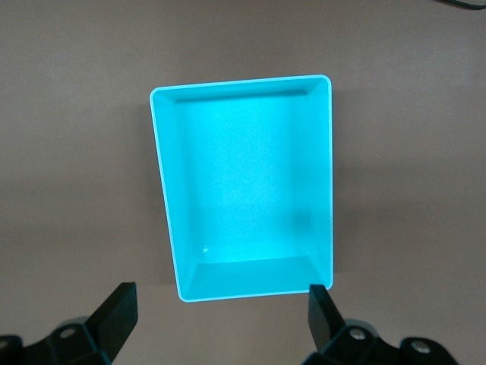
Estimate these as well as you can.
<question>Forward distance along the tool axis, fingertips to the turquoise bin seen at (245, 146)?</question>
<answer>28.9 centimetres.</answer>
<question>Find the gripper-frame vertical offset from the pointing axis to the turquoise bin seen at (245, 146).</question>
<answer>Up by 8.3 centimetres.</answer>
<question>Am I to the right of the turquoise bin seen at (245, 146), meaning I should slide left? Write 1 for yes and 0 for no.</question>
<answer>0</answer>
